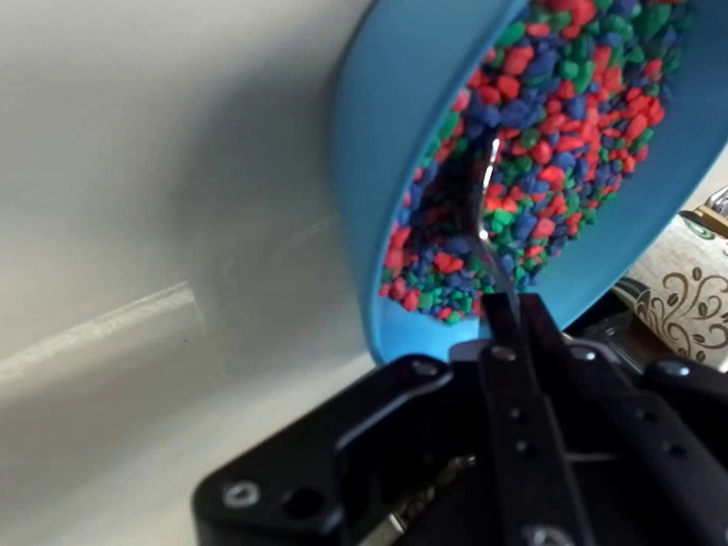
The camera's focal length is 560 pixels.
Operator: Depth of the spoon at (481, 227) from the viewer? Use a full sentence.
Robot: The camera is separated from the spoon at (481, 227) by 7 inches.
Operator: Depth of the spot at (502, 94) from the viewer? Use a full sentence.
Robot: The camera is separated from the spot at (502, 94) by 6 inches.
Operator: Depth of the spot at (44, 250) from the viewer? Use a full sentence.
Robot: The camera is separated from the spot at (44, 250) by 6 inches.
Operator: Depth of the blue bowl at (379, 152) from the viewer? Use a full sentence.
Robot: The camera is separated from the blue bowl at (379, 152) by 5 inches.
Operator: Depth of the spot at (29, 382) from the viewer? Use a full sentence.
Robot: The camera is separated from the spot at (29, 382) by 7 inches.
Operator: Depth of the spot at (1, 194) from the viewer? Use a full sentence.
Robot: The camera is separated from the spot at (1, 194) by 5 inches.
